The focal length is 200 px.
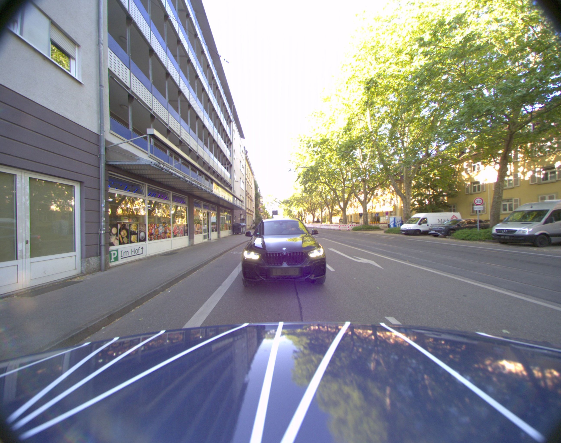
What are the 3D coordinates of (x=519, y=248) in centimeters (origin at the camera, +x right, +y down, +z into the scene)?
(1370, 143, 1136)

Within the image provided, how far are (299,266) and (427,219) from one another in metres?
21.9

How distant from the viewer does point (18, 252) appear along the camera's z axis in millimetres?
3939

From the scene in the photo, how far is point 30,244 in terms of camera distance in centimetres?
418

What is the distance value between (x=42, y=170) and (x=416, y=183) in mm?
39155

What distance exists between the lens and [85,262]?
17.1 feet

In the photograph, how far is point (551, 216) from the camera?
10850 millimetres

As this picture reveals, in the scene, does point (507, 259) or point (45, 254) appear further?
point (507, 259)

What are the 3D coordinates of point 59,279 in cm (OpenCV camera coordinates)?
(-528, 132, 469)

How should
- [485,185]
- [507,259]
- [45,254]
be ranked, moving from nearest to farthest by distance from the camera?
[45,254] → [507,259] → [485,185]

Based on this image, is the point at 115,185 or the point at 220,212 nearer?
the point at 115,185

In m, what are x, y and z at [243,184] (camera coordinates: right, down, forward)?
(-6.56, -6.65, 33.54)

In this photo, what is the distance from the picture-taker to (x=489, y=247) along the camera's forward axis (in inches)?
466

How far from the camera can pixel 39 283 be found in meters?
4.29

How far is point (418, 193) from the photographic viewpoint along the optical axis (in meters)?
30.5

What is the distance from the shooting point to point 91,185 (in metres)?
5.41

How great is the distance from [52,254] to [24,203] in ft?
4.11

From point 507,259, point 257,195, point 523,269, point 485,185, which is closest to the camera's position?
point 523,269

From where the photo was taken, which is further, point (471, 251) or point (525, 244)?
point (525, 244)

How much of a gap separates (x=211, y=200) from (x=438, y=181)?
30946mm

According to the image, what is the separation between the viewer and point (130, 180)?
690 cm

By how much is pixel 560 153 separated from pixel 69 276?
119ft

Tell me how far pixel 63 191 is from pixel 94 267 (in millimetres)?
2110
